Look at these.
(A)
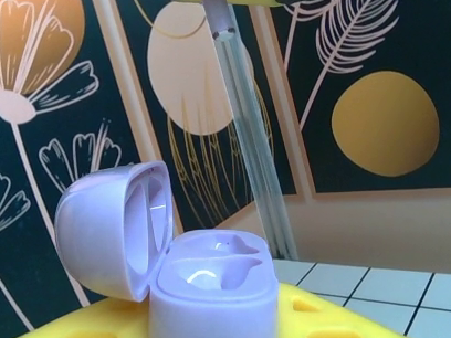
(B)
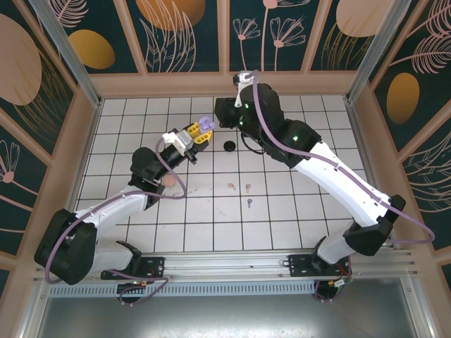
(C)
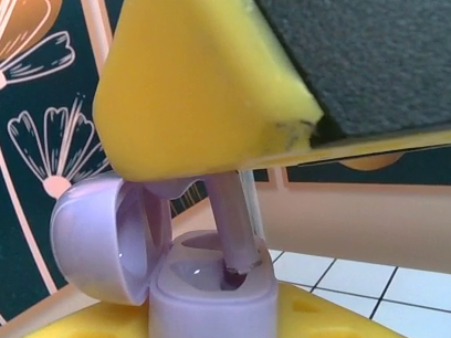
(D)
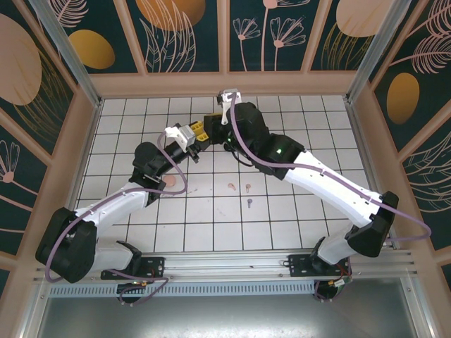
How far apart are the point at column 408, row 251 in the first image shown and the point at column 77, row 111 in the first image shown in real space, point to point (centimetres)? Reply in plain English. distance from the point at column 408, row 251 in the first image shown to the point at column 77, row 111 in the first image shown is roughly 60.0 cm
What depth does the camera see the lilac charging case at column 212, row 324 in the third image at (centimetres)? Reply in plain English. The lilac charging case at column 212, row 324 in the third image is at a depth of 6.4 cm.
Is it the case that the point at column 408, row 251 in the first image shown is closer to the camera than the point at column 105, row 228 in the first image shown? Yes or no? no
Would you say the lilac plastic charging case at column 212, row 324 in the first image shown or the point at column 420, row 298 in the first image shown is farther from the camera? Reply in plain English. Of the pair the lilac plastic charging case at column 212, row 324 in the first image shown and the point at column 420, row 298 in the first image shown, the one farther out is the point at column 420, row 298 in the first image shown.
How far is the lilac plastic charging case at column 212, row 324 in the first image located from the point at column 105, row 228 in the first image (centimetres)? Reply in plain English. A straight line from the lilac plastic charging case at column 212, row 324 in the first image to the point at column 105, row 228 in the first image would be 2.2 cm long.
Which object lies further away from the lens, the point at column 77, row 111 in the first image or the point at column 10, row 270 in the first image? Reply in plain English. Of the two, the point at column 77, row 111 in the first image and the point at column 10, row 270 in the first image, the farther is the point at column 77, row 111 in the first image.
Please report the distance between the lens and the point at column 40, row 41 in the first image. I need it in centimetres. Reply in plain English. The depth of the point at column 40, row 41 in the first image is 56.6 cm.
